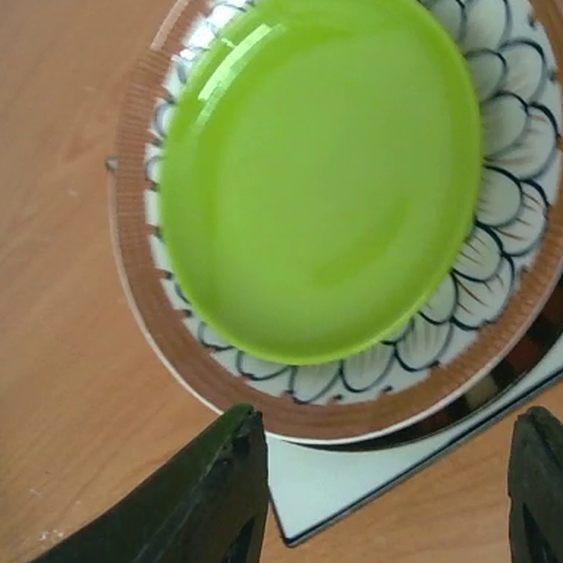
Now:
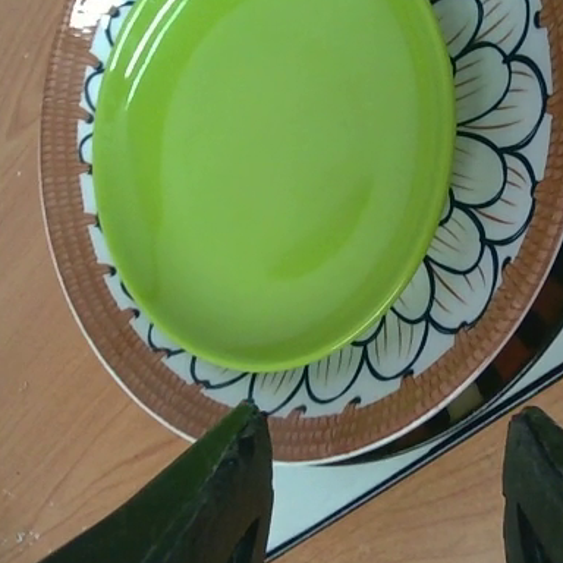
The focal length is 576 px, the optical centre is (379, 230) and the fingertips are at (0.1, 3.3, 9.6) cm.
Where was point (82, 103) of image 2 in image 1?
[152, 129]
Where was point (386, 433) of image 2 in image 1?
[417, 411]
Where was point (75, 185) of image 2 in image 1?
[140, 200]
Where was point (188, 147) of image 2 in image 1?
[245, 170]
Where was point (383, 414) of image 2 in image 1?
[413, 397]
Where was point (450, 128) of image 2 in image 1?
[477, 160]
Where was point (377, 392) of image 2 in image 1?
[407, 381]
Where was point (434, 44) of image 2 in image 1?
[466, 90]
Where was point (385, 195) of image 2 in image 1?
[418, 216]
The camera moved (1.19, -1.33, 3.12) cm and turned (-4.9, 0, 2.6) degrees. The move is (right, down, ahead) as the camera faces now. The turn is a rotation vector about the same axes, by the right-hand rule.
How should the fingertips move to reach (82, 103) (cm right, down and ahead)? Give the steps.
Match in image 1: (152, 129)
Lens distortion: small
Corrected for the turn = (152, 129) rotated by (4.9, 0, -2.6) degrees = (142, 88)
Shift in x = 142 − 82 = 60 px
Pixels from centre = 142 − 379 = -237 px
Depth = (focal length × move right − pixels from centre × move ahead) ÷ shift = (576 × 1.19 − (-237) × 3.12) ÷ 60 = (685.44 − (-739.44)) ÷ 60 = 1424.88 ÷ 60 = 23.7 cm
Right of the camera = (x − centre x) × depth ÷ focal length = (82 − 379) × 23.7 ÷ 576 = -12.2 cm
Down from the camera = (y − centre y) × depth ÷ focal length = (103 − 230) × 23.7 ÷ 576 = -5.2 cm
Offset = (right, down, depth) − fingertips = (-12.2, -5.2, 23.7) − (0.1, 3.3, 9.6) = (-12.3, -8.5, 14.1) cm
If I closed now, would that point be between the fingertips? no
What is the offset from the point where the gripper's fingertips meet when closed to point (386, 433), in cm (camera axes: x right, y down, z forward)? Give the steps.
Match in image 1: (417, 411)
Lens distortion: small
Corrected for the turn = (417, 411) rotated by (4.9, 0, -2.6) degrees = (423, 356)
Shift in y = 356 − 433 = -77 px
Pixels from centre = 356 − 230 = 126 px
Depth = (focal length × move down − pixels from centre × move ahead) ÷ shift = (576 × (-1.33) − 126 × 3.12) ÷ (-77) = (-766.08 − 393.12) ÷ (-77) = -1159.2 ÷ (-77) = 15.1 cm
Right of the camera = (x − centre x) × depth ÷ focal length = (386 − 379) × 15.1 ÷ 576 = 0.2 cm
Down from the camera = (y − centre y) × depth ÷ focal length = (433 − 230) × 15.1 ÷ 576 = 5.3 cm
Offset = (right, down, depth) − fingertips = (0.2, 5.3, 15.1) − (0.1, 3.3, 9.6) = (0.1, 2.0, 5.5) cm
If I closed now, would that point be between the fingertips? no
